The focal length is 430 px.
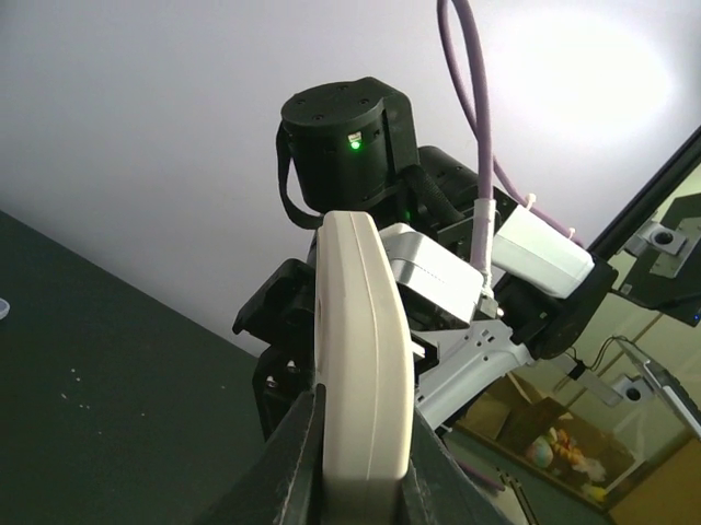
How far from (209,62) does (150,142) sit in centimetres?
16.0

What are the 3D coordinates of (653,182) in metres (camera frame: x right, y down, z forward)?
(0.516, -0.143, 0.727)

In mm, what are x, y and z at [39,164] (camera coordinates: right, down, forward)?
(-510, -165, 695)

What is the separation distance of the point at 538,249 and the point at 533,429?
3389mm

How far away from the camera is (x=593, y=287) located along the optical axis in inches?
16.88

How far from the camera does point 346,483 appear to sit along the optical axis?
0.07 m

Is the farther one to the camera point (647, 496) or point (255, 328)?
point (647, 496)

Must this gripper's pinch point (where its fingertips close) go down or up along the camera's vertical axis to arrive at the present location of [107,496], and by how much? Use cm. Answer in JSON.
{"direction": "down", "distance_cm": 18.9}

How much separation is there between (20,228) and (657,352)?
3.59m

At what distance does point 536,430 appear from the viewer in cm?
327.5

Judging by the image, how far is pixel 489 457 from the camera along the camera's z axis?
3156 mm

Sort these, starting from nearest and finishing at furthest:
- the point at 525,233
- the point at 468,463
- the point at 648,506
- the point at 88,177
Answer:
the point at 525,233, the point at 88,177, the point at 468,463, the point at 648,506

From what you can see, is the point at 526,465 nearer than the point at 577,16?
No

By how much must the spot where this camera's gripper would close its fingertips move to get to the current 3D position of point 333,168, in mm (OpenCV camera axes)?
(-10, -86, 139)

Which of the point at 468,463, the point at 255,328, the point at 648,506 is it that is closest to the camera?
the point at 255,328

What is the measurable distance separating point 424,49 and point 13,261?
0.67m

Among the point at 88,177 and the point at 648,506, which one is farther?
the point at 648,506

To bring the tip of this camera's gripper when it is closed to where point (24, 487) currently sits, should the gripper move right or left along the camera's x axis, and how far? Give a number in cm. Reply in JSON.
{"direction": "left", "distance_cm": 28.8}

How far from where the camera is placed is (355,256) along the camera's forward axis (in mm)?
85

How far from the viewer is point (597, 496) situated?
134.53 inches

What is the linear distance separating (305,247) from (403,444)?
2.305 ft

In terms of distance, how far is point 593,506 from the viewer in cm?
344.0

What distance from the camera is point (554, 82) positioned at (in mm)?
673

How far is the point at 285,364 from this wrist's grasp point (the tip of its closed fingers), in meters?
0.13

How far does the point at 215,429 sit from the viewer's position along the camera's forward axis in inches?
22.20

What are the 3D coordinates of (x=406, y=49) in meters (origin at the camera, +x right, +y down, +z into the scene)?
(0.085, -0.333, 0.659)

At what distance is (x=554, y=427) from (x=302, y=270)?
3.66m
